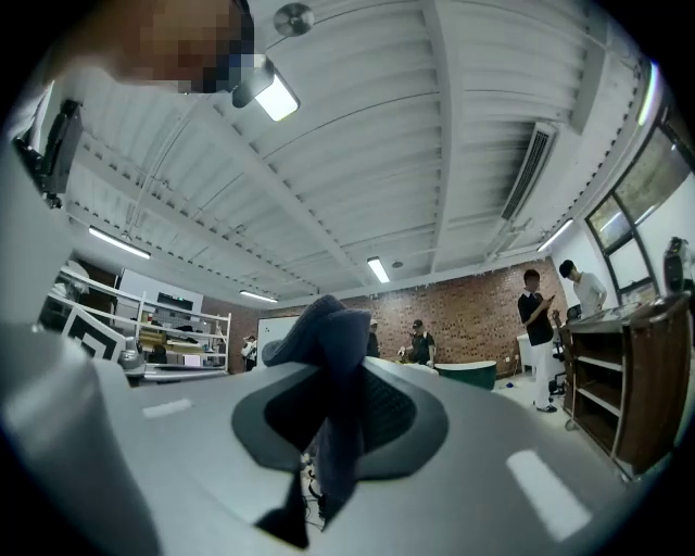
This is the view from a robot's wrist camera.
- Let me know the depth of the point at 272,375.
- Roughly 6.8cm.
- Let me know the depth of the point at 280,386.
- Roughly 6.1cm.
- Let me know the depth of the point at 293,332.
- Roughly 9.2cm.
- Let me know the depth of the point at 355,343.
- Roughly 9.2cm.
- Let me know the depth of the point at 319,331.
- Roughly 9.0cm.
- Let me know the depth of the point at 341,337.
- Roughly 9.0cm.
